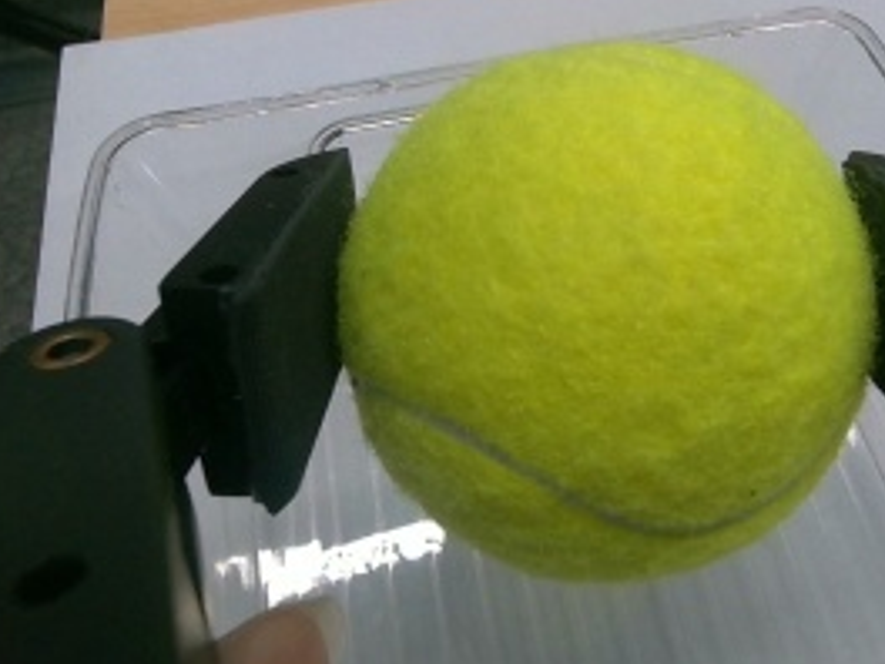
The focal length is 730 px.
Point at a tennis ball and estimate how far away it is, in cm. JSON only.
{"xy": [605, 293], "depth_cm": 6.0}
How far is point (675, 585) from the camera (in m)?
0.168
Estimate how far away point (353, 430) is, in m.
0.186
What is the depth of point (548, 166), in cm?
6.2
